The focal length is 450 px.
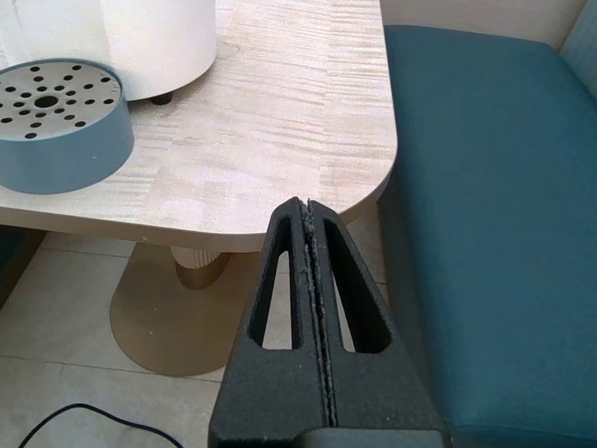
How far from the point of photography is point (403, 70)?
105.2 centimetres

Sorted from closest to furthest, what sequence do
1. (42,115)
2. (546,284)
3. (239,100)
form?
(42,115) < (239,100) < (546,284)

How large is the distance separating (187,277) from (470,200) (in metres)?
0.644

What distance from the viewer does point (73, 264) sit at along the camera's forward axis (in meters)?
1.079

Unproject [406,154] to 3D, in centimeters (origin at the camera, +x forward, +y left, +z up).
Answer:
(83.6, -19.5, 12.7)

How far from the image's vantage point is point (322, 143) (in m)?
0.378

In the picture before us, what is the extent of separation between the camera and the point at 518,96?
98.7 cm

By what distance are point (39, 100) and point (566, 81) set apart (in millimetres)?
1094

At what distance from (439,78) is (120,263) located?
88.2 centimetres

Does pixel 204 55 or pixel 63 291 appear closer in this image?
pixel 204 55

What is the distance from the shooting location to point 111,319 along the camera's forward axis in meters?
0.977

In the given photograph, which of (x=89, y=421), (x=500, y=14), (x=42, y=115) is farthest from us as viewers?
(x=500, y=14)

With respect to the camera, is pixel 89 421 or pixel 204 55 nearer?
pixel 204 55

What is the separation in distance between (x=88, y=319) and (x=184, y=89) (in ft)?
2.426

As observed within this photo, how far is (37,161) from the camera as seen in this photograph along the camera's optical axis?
0.984ft

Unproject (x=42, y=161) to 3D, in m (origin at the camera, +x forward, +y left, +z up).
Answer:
(0.301, 0.183, 0.045)

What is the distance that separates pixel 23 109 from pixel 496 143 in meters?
0.791

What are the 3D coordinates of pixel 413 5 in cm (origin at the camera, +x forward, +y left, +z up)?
(135.6, -33.7, 64.6)

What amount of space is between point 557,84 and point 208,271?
0.893 m

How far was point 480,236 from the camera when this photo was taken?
0.677m

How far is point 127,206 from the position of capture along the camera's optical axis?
0.320 m

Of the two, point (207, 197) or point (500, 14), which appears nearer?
point (207, 197)

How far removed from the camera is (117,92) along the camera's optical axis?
34.2 centimetres
